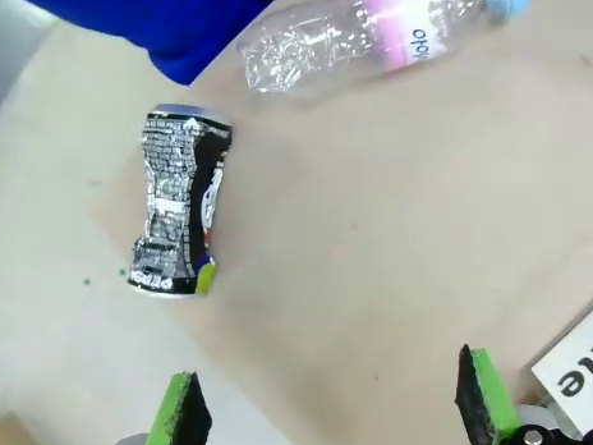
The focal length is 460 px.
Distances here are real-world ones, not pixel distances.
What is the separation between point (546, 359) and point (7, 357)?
5.695ft

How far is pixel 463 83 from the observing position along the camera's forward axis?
0.874 ft

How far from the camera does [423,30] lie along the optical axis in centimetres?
22.7

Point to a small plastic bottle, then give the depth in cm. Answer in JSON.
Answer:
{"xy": [384, 31], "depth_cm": 22.9}

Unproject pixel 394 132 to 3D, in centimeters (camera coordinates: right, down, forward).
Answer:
(6.0, -5.6, 27.7)

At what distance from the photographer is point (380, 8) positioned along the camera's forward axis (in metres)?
0.225

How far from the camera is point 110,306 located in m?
1.295

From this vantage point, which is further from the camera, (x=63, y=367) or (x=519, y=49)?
(x=63, y=367)

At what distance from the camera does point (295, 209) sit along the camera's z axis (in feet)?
0.955

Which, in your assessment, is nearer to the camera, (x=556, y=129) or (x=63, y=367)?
(x=556, y=129)

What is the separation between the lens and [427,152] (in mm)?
273

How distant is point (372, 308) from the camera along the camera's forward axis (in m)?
0.283

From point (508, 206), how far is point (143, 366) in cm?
125.1

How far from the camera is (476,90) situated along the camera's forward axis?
0.869 ft

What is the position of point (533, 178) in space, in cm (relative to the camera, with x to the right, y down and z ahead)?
(14.5, -2.9, 25.9)

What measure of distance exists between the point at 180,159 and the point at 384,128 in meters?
0.123

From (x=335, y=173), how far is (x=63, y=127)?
51.51 inches

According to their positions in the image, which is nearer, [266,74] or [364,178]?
[266,74]
